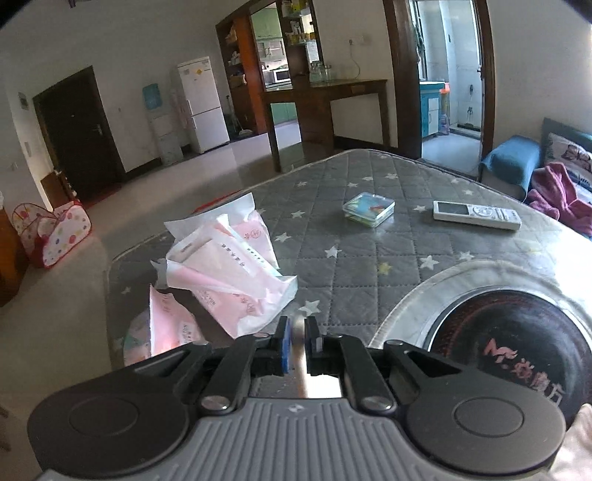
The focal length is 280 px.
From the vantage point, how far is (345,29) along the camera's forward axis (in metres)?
1.785

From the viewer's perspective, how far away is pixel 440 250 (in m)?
0.341

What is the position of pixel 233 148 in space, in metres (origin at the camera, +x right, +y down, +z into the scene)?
(-0.874, -1.487, 3.554)

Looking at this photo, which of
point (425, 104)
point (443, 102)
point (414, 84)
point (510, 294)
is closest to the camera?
point (510, 294)

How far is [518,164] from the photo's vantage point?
0.813 metres

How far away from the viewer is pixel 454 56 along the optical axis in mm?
2592

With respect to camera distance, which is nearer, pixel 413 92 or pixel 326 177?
pixel 326 177

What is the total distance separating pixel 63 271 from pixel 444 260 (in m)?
2.987

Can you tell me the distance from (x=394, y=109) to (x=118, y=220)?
9.445 ft

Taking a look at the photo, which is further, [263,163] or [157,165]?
[157,165]

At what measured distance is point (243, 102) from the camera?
12.391 feet

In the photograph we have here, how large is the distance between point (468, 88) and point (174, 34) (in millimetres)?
4408

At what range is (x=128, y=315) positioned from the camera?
34.0 cm

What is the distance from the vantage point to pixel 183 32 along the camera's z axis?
9.599ft

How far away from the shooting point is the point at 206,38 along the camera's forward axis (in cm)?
317.1

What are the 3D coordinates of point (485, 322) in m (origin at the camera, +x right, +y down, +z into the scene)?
(0.206, 0.073, 0.242)

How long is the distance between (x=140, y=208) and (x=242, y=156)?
4.484ft

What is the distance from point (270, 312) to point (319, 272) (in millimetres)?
113

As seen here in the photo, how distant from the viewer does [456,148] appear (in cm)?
241.4

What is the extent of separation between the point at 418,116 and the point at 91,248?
330.7cm

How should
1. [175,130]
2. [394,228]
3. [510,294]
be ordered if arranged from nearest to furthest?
[510,294], [394,228], [175,130]

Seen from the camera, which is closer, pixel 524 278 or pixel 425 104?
pixel 524 278

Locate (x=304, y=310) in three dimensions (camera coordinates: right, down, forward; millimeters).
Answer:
(9, 61, 303)
